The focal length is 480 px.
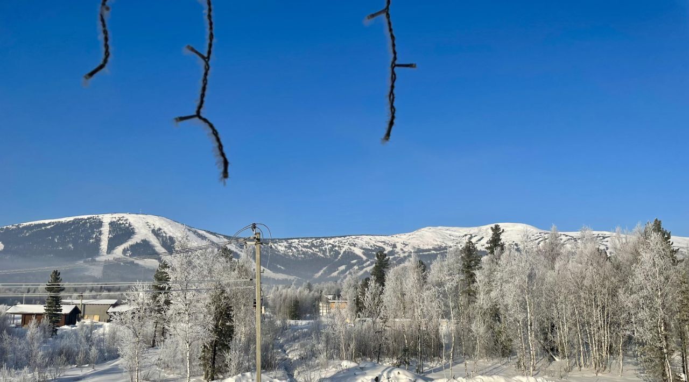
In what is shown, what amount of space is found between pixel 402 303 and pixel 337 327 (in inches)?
514

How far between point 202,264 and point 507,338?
29.1 meters

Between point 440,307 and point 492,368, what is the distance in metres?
10.7

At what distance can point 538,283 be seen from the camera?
144 ft

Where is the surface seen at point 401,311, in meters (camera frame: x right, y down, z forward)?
(6.45, 13.67, 54.72)

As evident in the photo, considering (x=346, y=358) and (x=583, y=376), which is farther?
(x=346, y=358)

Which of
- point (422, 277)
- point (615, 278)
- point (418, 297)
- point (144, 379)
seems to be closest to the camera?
point (144, 379)

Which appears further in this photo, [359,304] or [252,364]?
[359,304]

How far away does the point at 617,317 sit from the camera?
39.9 meters

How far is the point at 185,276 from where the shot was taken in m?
32.5

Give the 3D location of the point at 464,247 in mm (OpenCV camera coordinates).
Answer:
(14869, 6984, 59781)

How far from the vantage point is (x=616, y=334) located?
41.2m

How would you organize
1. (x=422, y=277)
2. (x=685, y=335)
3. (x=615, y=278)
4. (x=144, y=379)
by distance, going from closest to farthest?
(x=685, y=335)
(x=144, y=379)
(x=615, y=278)
(x=422, y=277)

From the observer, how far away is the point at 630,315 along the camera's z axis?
39.3m

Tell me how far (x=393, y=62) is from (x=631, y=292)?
4260cm

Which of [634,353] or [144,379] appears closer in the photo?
[144,379]

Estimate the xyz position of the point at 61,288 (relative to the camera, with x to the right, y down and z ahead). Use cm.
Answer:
(-2449, 841, 4169)

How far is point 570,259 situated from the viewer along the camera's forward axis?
50.2 metres

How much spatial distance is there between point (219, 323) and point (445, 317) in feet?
144

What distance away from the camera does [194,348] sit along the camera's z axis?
35031mm

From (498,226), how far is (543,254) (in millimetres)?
6585

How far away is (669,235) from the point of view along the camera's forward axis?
47.4 m

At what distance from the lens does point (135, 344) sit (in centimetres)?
3206
